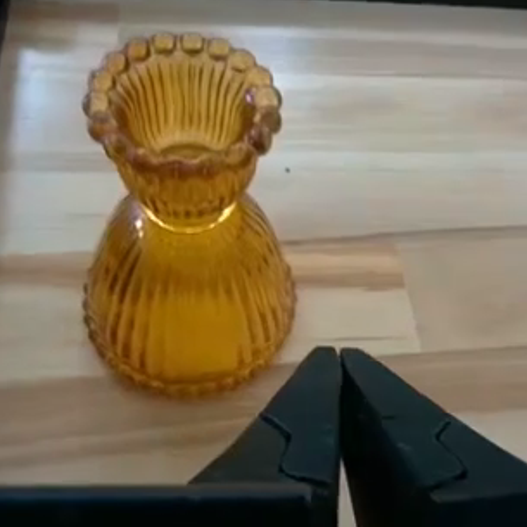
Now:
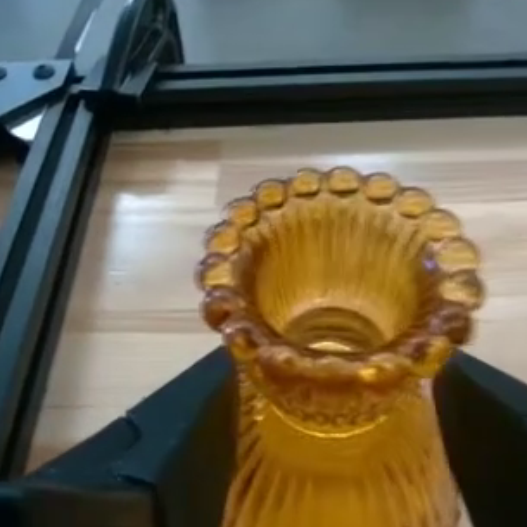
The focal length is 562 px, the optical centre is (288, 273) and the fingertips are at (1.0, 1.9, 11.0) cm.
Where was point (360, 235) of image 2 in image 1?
[205, 84]
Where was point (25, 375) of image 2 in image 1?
out of view
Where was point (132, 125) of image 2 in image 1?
out of view
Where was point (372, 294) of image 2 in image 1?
[216, 130]
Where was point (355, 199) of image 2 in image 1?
[200, 56]
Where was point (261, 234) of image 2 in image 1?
[131, 79]
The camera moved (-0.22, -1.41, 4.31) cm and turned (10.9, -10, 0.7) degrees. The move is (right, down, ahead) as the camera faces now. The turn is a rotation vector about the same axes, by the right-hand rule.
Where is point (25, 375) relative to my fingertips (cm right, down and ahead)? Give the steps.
Match in image 1: out of view, so can't triangulate
Depth by eye ~ 15.9 cm
Right of the camera = (x - centre x) * depth / focal length = (25 - 288) * 15.9 / 562 = -7.4 cm
Down from the camera = (y - centre y) * depth / focal length = (375 - 273) * 15.9 / 562 = 2.9 cm
From the fingertips = (right, down, depth) - fingertips = (-7.4, 2.9, 15.9) - (1.0, 1.9, 11.0) = (-8.4, 1.0, 4.9) cm
Between the fingers? no
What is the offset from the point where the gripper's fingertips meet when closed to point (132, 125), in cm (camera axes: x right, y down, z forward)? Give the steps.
Match in image 1: out of view, so can't triangulate
Depth by eye ~ 23.7 cm
Right of the camera = (x - centre x) * depth / focal length = (132 - 288) * 23.7 / 562 = -6.6 cm
Down from the camera = (y - centre y) * depth / focal length = (125 - 273) * 23.7 / 562 = -6.2 cm
From the fingertips = (right, down, depth) - fingertips = (-6.6, -6.2, 23.7) - (1.0, 1.9, 11.0) = (-7.6, -8.1, 12.7) cm
Between the fingers? no
